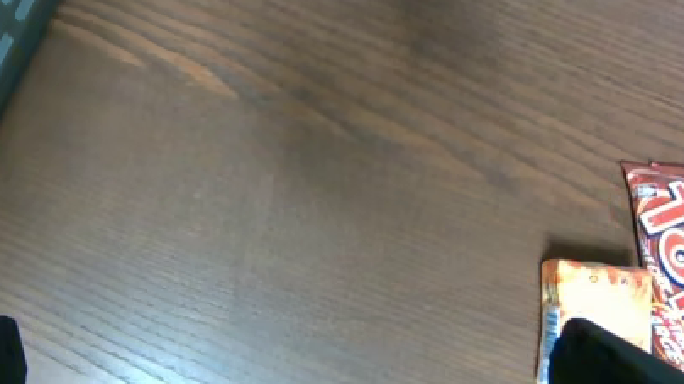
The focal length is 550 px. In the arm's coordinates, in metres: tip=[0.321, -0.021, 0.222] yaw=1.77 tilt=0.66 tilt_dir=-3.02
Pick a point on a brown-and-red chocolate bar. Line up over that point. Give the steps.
Brown-and-red chocolate bar: pixel (667, 186)
Spot straight below the gripper: (260, 291)
Error right in the image ≈ 0.252 m
Error up in the image ≈ 0.064 m
Image right, in the arm's axes = (cos(yaw), sin(yaw)) = (cos(1.77), sin(1.77)) = (-0.198, 0.980)
Image up, in the arm's axes = (-sin(yaw), cos(yaw)) = (-0.980, -0.198)
Move = error right * image right + error up * image up = 0.252 * (-0.198, 0.980) + 0.064 * (-0.980, -0.198) = (-0.113, 0.234) m
New position = tip + move = (0.321, -0.021) + (-0.113, 0.234) = (0.208, 0.213) m
Distance to move = sqrt((-0.113)^2 + 0.234^2) = 0.260 m
Lined up before moving (within 0.02 m)? 0.260 >= 0.02, so no
